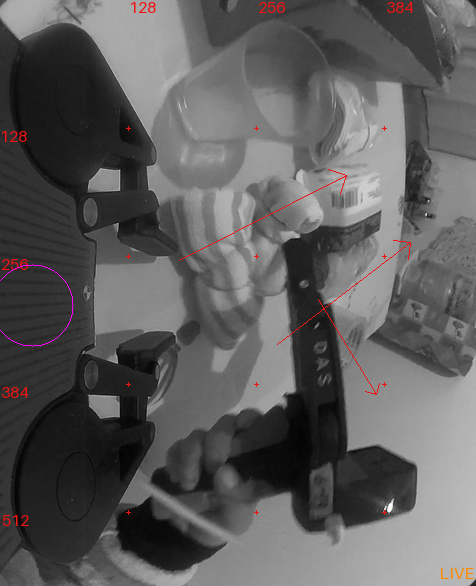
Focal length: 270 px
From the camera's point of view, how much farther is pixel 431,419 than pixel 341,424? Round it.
Relative to the camera, pixel 431,419 is deeper than pixel 341,424 by 55 centimetres.
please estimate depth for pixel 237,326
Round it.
The distance from the camera to pixel 237,326 is 18 centimetres.
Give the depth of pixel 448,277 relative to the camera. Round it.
From the lens, pixel 448,277 is about 87 centimetres away.
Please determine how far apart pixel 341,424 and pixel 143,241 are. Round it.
Taking depth into account, pixel 341,424 and pixel 143,241 are 12 centimetres apart.
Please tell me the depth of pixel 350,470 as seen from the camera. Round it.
Relative to the camera, pixel 350,470 sits at a depth of 13 centimetres.
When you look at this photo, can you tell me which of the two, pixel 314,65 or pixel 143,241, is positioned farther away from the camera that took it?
Between pixel 314,65 and pixel 143,241, the one lying at greater depth is pixel 314,65.
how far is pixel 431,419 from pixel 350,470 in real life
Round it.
Measured point to point, pixel 350,470 and pixel 431,419 are 84 centimetres apart.
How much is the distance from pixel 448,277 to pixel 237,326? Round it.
The estimated distance from pixel 237,326 to pixel 448,277 is 111 centimetres.
